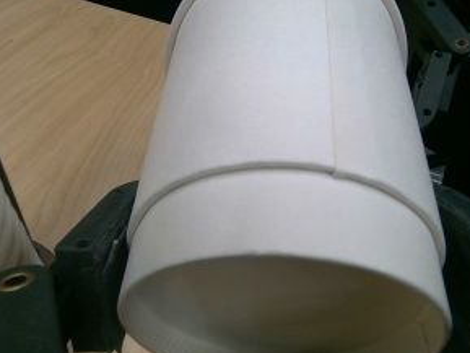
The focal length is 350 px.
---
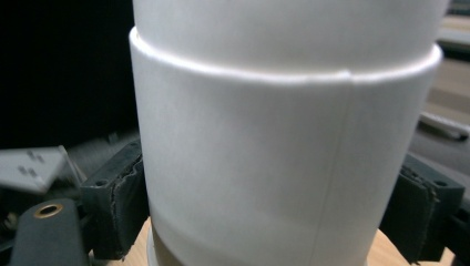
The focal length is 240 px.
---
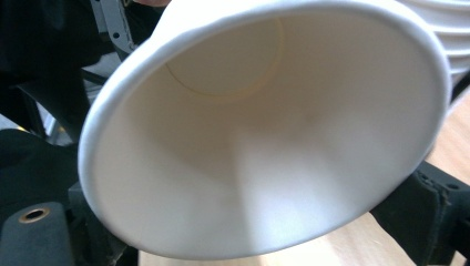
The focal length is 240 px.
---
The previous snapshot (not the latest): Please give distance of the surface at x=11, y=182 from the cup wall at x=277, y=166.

0.249 metres.

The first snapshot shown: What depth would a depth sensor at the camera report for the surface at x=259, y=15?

0.077 metres.

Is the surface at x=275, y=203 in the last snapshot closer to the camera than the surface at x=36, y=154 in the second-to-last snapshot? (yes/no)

Yes.

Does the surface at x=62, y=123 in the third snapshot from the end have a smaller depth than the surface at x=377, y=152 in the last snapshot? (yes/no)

No.

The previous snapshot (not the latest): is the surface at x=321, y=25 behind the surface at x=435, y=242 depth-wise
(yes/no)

No.

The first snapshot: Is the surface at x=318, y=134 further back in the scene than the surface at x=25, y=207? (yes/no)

No.

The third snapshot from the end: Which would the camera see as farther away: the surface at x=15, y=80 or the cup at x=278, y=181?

The surface at x=15, y=80.

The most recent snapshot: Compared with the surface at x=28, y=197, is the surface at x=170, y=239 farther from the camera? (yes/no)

No.

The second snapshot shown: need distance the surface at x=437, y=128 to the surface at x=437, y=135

0.062 metres.

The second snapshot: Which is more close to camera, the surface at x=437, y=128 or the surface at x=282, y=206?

The surface at x=282, y=206.

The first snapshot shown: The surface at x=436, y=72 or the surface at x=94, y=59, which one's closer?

The surface at x=436, y=72.

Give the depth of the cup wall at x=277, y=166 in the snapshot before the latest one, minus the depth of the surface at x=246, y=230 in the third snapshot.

-0.039 metres.

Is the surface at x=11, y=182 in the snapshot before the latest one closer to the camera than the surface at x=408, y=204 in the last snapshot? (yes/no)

No.

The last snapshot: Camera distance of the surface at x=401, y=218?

0.071 metres.

